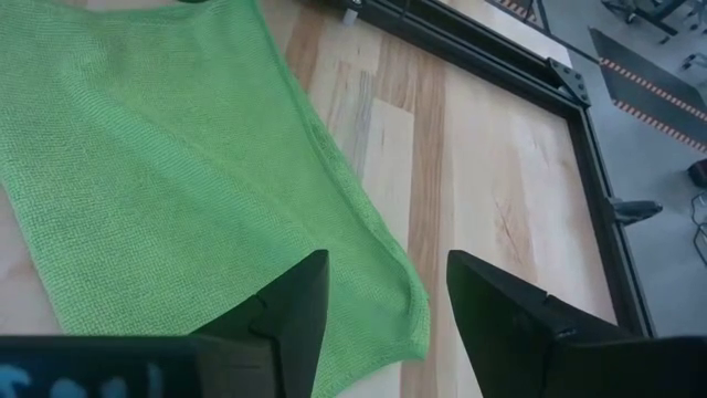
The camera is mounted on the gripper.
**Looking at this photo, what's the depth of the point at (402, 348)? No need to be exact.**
236 mm

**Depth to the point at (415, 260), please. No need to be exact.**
272 mm

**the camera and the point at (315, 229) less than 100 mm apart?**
No

